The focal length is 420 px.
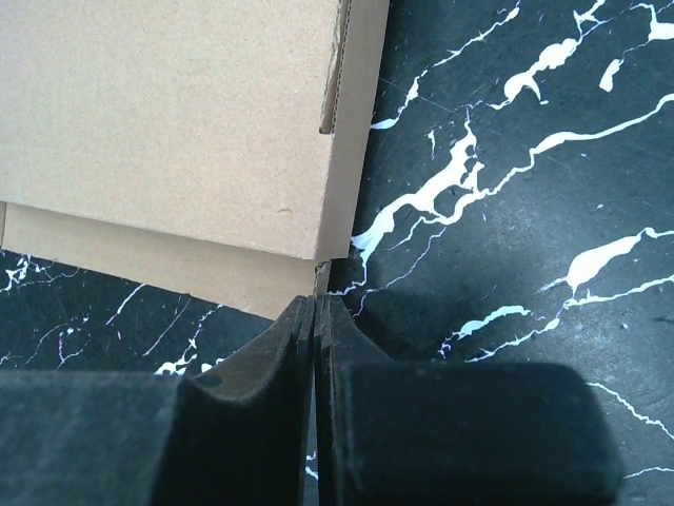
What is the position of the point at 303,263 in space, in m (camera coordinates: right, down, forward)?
(-0.013, 0.002, 0.163)

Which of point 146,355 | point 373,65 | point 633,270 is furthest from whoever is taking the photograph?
point 146,355

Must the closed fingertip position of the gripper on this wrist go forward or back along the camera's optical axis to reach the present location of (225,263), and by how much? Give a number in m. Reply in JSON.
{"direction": "forward", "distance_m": 0.031}

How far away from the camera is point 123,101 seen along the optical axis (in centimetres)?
16.5

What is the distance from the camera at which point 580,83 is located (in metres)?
0.144

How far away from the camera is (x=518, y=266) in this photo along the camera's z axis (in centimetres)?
14.9

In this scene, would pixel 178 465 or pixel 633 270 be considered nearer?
pixel 178 465

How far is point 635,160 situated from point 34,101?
0.239 metres

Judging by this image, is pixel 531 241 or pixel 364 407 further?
pixel 531 241

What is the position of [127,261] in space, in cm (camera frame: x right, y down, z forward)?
(-10.4, 0.3, 20.5)

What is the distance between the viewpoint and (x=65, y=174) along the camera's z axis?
0.175m

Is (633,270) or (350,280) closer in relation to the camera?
(633,270)

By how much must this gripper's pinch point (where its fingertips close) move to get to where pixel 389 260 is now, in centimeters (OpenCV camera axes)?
(2.9, -1.5, 1.6)

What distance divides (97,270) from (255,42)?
5.84 inches

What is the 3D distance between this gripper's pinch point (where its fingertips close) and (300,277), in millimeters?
19

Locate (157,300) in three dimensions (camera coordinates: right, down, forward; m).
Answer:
(-0.090, 0.022, 0.206)

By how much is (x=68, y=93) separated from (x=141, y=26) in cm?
4.4

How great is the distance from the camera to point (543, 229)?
14.6 centimetres

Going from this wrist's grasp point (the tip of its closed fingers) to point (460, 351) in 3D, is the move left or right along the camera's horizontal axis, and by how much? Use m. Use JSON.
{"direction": "right", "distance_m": 0.054}

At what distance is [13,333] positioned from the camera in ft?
0.796

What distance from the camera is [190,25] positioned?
0.154 meters

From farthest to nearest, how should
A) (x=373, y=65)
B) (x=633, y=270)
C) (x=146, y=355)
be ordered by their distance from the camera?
(x=146, y=355)
(x=373, y=65)
(x=633, y=270)

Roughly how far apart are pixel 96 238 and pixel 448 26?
189 millimetres

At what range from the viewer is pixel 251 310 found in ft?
0.592

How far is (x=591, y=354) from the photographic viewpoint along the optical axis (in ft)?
0.456

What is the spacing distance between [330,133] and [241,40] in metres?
0.049

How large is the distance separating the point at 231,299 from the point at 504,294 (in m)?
0.114
